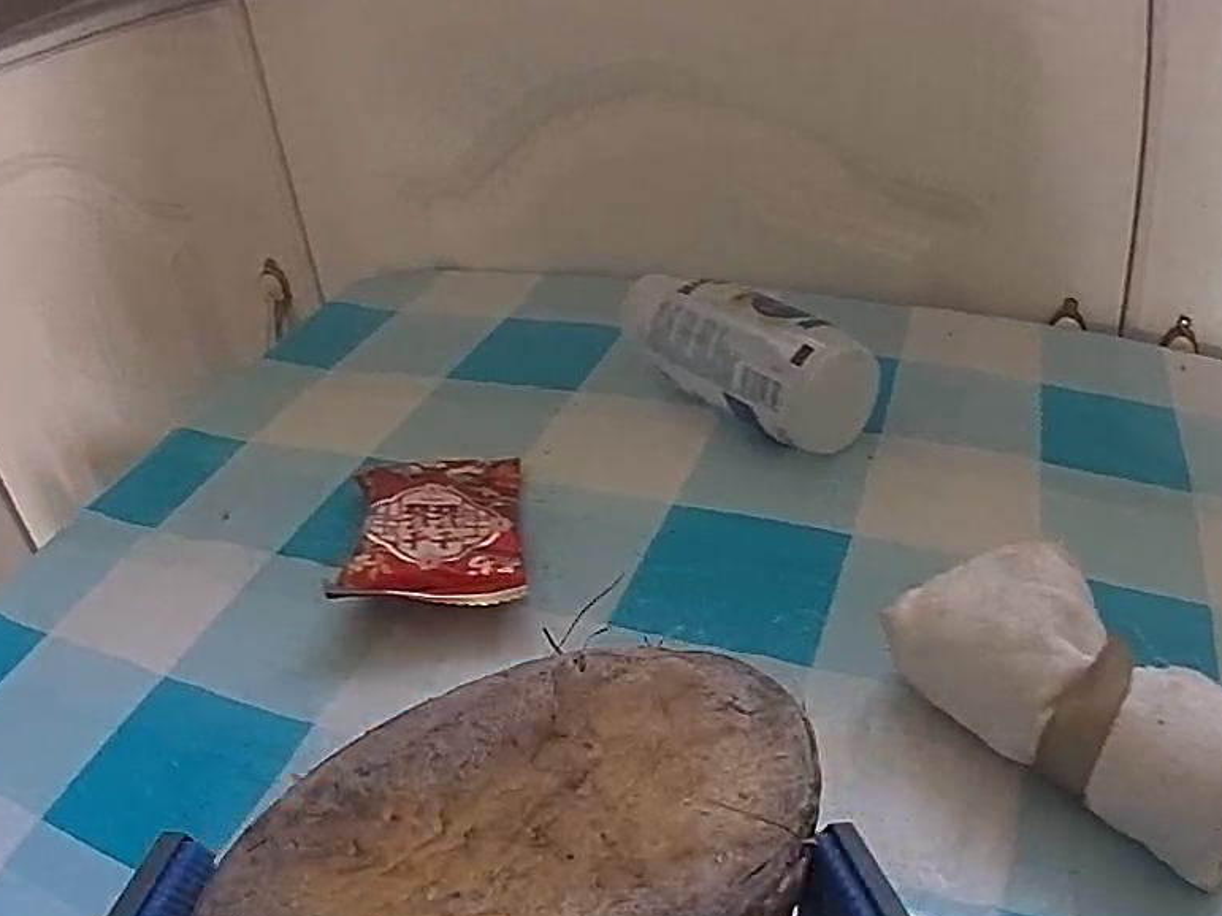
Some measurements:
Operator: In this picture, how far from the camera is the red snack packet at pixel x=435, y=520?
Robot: 27.5 cm
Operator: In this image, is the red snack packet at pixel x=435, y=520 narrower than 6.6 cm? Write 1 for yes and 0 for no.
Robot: 1
